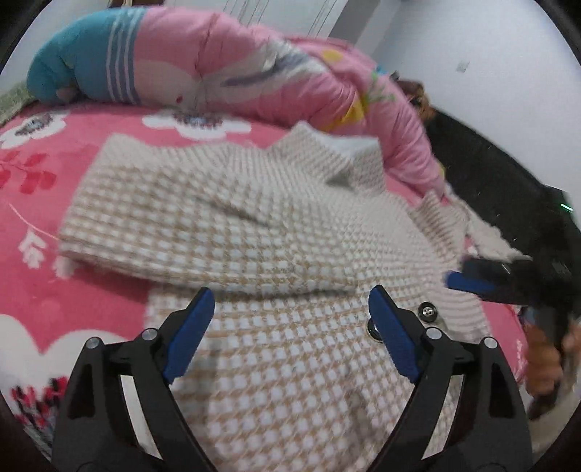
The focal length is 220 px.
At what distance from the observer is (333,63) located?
524 mm

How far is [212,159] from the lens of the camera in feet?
0.924

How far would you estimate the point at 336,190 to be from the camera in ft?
1.184

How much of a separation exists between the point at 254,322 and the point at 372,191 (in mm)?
376

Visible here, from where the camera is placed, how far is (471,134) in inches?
30.77

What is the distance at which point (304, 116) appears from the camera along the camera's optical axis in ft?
1.927

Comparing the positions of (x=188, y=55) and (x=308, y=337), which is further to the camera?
(x=188, y=55)

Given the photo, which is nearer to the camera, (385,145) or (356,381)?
(356,381)

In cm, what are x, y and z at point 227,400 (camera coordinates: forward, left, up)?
(10.2, 3.9, -10.1)

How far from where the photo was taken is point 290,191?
294 mm

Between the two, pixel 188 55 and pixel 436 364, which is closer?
pixel 436 364

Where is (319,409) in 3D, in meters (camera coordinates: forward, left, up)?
(0.114, -0.018, -0.119)

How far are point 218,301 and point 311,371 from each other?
84 mm

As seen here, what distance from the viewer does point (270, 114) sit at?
1.841ft

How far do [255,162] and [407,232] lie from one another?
0.285 m

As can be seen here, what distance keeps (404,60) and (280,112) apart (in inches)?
65.65

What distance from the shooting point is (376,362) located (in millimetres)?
155
